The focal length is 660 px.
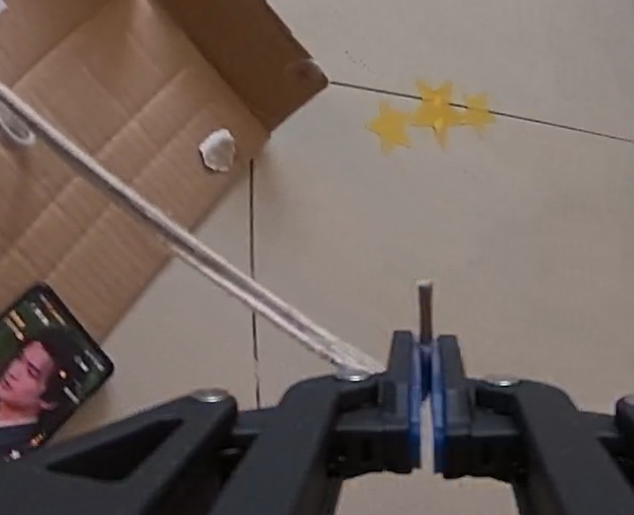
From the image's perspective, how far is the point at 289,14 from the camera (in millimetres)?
498

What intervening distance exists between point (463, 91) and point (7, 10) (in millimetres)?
416

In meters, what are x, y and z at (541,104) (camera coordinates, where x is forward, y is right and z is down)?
(0.673, 0.243, -0.166)

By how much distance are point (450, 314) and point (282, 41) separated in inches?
11.56

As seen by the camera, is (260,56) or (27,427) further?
(260,56)

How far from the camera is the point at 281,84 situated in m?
0.46

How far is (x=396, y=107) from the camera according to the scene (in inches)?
22.05

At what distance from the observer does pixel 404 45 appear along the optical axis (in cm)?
56.4

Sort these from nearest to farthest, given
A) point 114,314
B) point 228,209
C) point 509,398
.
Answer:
point 509,398
point 114,314
point 228,209

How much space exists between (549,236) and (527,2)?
0.864 ft

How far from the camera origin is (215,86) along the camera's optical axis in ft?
1.50

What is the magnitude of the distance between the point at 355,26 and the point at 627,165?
44.5cm

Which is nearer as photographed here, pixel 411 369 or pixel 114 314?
pixel 411 369

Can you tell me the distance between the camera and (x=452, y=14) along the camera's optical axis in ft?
1.97

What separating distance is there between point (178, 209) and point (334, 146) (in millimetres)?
146

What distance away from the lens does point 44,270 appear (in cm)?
39.4

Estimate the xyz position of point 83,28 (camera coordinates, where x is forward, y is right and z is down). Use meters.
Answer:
(0.404, -0.162, -0.147)

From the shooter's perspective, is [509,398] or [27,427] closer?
[509,398]

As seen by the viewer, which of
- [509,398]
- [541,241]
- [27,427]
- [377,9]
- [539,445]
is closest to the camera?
[539,445]

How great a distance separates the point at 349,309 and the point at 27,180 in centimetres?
26.8

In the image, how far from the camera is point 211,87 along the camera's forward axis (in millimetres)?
456

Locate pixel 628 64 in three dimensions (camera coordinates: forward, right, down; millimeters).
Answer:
(784, 414, -257)

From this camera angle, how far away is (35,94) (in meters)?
0.39
